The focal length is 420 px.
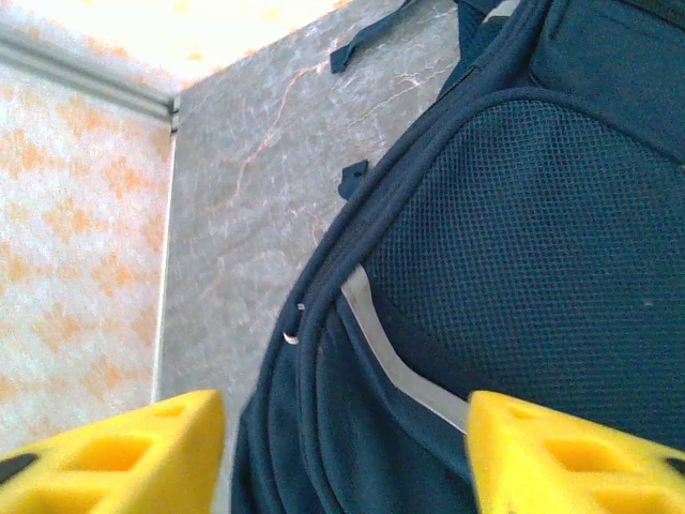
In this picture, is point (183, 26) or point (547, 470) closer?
point (547, 470)

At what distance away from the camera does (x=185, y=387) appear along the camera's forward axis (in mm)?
504

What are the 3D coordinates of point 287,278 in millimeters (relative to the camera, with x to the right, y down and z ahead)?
(-58, 25, 409)

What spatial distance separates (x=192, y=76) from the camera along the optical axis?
1.842 feet

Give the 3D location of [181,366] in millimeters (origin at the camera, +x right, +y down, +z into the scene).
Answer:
(-204, 139, 513)

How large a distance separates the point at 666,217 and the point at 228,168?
43.0 cm

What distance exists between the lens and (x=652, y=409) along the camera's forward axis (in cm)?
14.9

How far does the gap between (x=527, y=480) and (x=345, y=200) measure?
320 millimetres

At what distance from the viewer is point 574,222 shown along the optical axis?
17.3 centimetres

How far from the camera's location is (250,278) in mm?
444

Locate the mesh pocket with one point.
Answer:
(514, 268)

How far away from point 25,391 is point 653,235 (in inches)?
25.46

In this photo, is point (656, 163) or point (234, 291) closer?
point (656, 163)

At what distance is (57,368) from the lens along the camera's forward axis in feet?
1.76

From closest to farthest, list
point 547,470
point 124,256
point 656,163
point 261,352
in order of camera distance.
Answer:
point 547,470, point 656,163, point 261,352, point 124,256

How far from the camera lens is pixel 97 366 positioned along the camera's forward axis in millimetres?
574

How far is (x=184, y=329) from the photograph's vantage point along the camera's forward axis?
20.32 inches

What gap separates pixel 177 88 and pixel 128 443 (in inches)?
24.45
